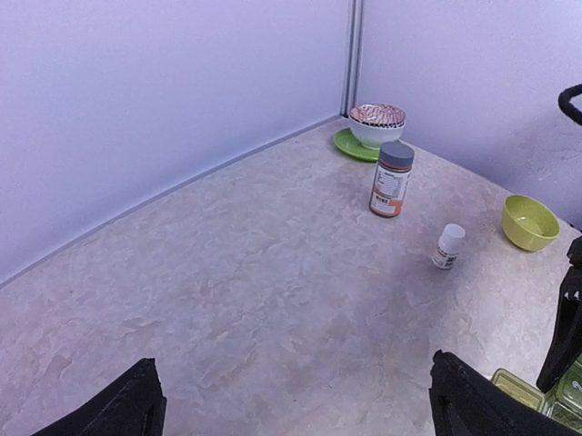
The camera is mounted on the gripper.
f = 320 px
Input: How much farther forward along the gripper's pointing direction is the white bottle at [447, 252] than the fingertips?
Options: 15.2 centimetres | 26.6 centimetres
Output: 26.6 centimetres
Input: teleop check: sideways distance from claw to the white bottle at [447, 252]?
Options: 20.5 centimetres right | 20.5 centimetres left
Output: 20.5 centimetres right
